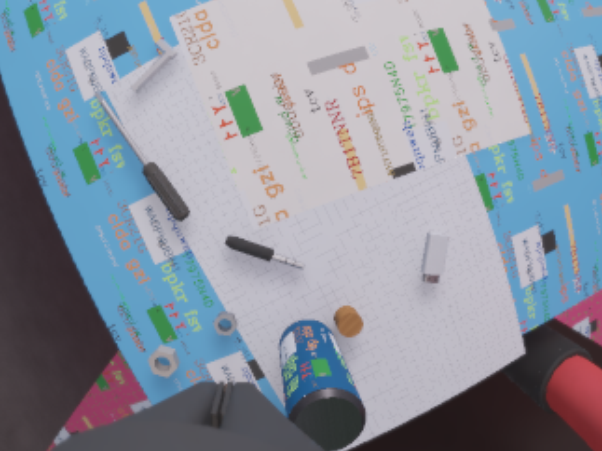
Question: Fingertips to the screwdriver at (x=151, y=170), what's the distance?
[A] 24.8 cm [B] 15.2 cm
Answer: [A]

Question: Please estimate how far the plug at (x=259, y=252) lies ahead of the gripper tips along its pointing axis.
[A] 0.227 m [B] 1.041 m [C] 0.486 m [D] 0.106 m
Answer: [A]

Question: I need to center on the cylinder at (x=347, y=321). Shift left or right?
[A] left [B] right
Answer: [B]

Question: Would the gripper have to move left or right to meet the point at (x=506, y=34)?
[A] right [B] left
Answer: [A]

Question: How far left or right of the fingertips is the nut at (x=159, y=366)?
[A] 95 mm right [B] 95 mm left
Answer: [B]

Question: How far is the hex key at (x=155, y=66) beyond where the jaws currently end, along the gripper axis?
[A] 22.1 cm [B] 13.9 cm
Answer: [A]

